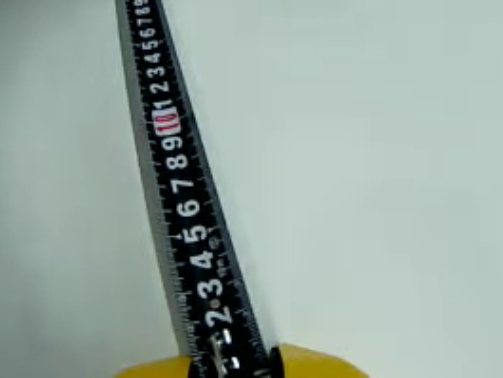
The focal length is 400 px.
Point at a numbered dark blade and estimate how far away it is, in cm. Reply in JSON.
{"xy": [207, 297], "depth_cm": 12.5}
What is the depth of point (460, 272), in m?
0.139
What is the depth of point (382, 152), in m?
0.167
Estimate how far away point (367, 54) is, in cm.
19.7
